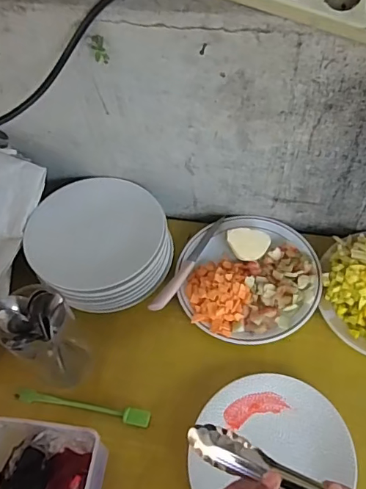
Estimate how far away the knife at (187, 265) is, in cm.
74.8
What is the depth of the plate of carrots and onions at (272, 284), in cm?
72.6
